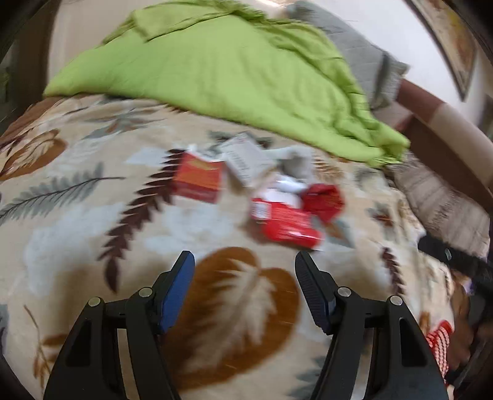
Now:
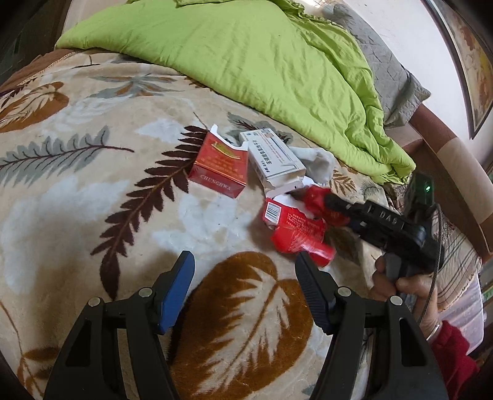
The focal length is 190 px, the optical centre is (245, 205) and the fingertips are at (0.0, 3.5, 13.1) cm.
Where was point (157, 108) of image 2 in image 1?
[140, 139]
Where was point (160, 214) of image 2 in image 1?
[152, 224]
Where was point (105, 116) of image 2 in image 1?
[99, 153]
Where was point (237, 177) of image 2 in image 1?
[214, 185]
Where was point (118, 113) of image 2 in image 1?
[109, 149]
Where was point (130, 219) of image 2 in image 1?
[127, 231]
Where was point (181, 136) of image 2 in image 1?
[163, 159]
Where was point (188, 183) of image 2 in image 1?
[172, 197]
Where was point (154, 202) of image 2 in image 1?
[146, 215]
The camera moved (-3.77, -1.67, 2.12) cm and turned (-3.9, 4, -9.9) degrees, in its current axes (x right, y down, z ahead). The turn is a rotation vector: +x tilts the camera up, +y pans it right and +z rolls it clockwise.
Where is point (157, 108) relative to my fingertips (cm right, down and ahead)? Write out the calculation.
Same point in image 1: (140, 139)
Lens distortion: too large to triangulate
Estimated depth ≈ 18.9 cm
Right of the camera ≈ -10.5 cm
Down from the camera ≈ -11.7 cm
Offset = (right, down, depth) − fingertips = (-10.5, -11.7, 18.9) − (0.0, 3.5, 13.1) = (-10.5, -15.2, 5.8) cm
Between the fingers? no
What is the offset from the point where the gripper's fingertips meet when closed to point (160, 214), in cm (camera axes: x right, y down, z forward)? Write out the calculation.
Same point in image 1: (152, 224)
Lens distortion: too large to triangulate
Estimated depth ≈ 14.5 cm
Right of the camera ≈ -6.9 cm
Down from the camera ≈ 0.8 cm
Offset = (right, down, depth) − fingertips = (-6.9, 0.8, 14.5) − (0.0, 3.5, 13.1) = (-6.9, -2.7, 1.4) cm
Between the fingers? no
